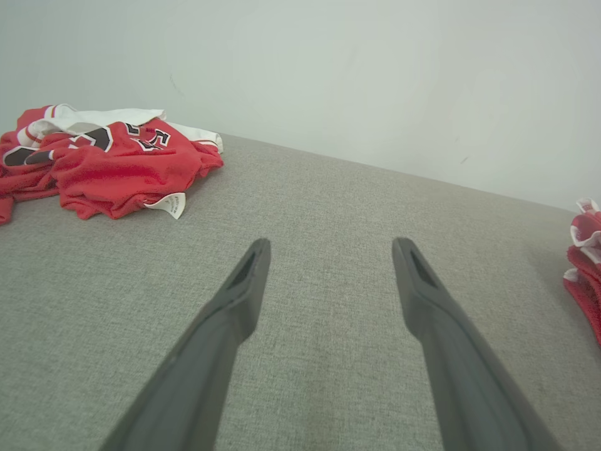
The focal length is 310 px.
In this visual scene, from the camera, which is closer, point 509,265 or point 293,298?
point 293,298

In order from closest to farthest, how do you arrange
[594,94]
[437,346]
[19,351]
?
[437,346] → [19,351] → [594,94]

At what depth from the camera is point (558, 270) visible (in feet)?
0.909

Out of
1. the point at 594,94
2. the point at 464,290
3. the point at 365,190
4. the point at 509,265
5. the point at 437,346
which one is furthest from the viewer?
the point at 594,94

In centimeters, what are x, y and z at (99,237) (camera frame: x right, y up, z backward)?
(-15.7, -0.9, -24.5)

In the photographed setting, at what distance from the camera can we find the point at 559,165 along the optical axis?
1.858 ft

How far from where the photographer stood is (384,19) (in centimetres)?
50.4

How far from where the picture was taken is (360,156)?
24.59 inches

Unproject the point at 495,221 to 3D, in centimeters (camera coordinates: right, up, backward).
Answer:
(23.9, 0.5, -34.5)

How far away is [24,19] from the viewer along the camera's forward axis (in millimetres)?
592

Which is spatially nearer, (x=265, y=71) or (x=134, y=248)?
(x=134, y=248)

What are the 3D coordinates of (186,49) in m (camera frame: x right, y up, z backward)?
(-0.210, 0.326, -0.578)

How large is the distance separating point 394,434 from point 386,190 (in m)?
0.280

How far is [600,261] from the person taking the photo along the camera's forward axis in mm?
217

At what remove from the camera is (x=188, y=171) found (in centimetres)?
28.1

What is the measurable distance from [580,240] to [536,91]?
42.5 centimetres

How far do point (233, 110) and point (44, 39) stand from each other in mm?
386

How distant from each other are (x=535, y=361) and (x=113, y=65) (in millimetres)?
791

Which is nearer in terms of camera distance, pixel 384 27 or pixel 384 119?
pixel 384 27

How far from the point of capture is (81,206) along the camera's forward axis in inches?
10.28

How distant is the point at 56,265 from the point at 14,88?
0.698 metres

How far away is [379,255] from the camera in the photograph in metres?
0.259
